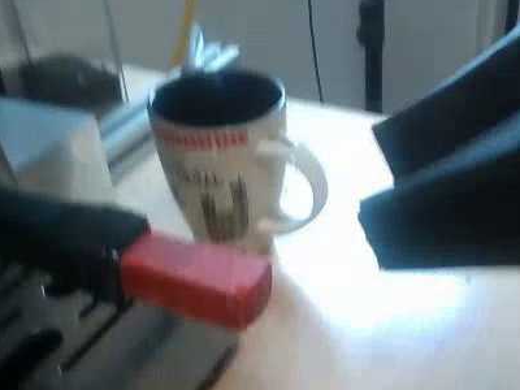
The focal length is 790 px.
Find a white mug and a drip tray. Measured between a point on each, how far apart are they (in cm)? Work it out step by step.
White mug: pixel (224, 168), depth ≈ 45.6 cm
Drip tray: pixel (27, 364), depth ≈ 36.3 cm
Gap in the image plane ≈ 13.1 cm
Depth gap = 45.6 − 36.3 = 9.3 cm
Straight-line distance = √(gap in the image plane² + depth gap²) = √(13.1² + 9.3²) = 16.1 cm
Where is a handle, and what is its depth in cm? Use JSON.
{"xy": [282, 148], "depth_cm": 45.5}
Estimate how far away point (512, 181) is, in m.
0.204
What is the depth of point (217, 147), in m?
0.447
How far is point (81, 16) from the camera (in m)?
0.644
